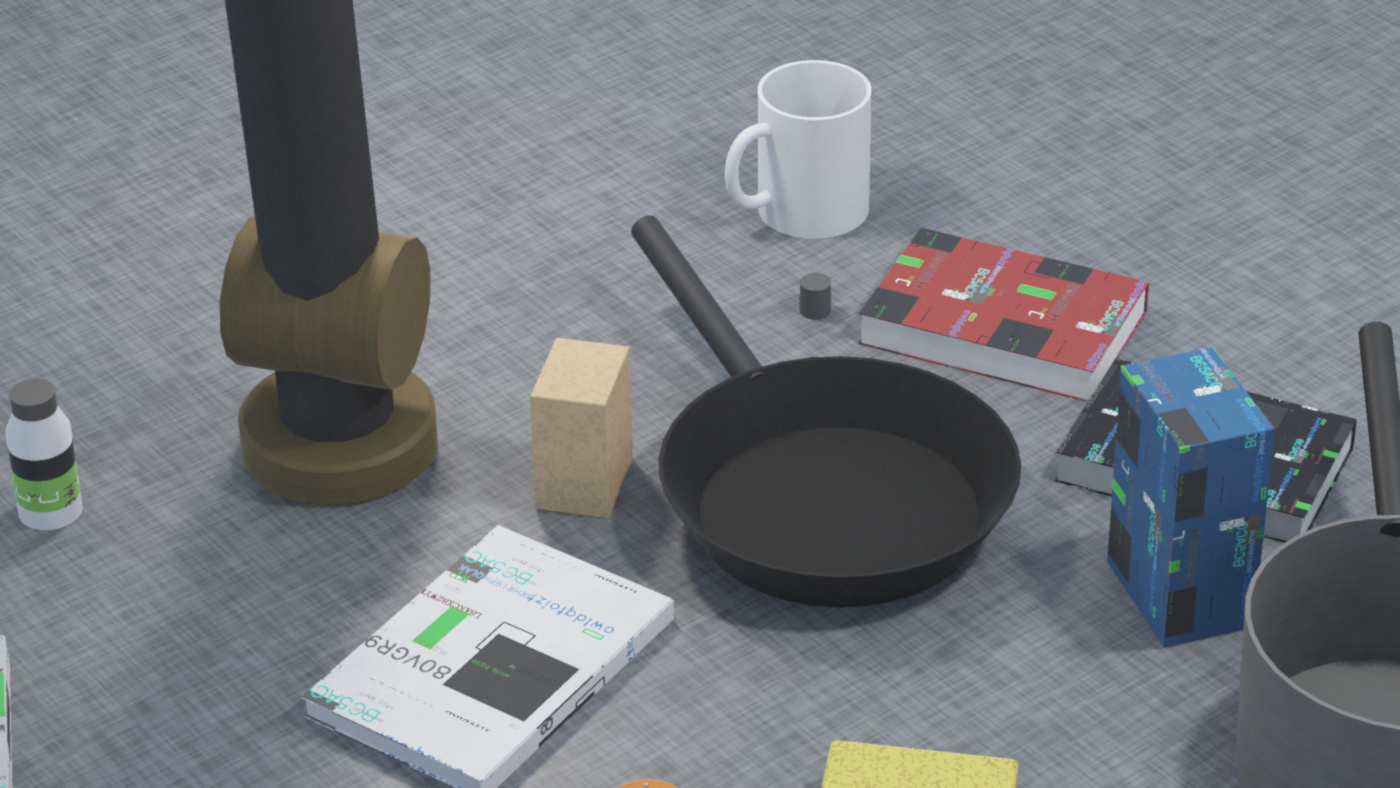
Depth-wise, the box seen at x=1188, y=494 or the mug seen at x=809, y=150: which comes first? box
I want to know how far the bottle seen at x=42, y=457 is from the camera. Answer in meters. 2.32
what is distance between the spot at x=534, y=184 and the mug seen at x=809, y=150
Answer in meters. 0.23
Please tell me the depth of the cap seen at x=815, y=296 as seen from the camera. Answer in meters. 2.53
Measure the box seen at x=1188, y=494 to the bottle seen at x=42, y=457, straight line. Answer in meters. 0.75
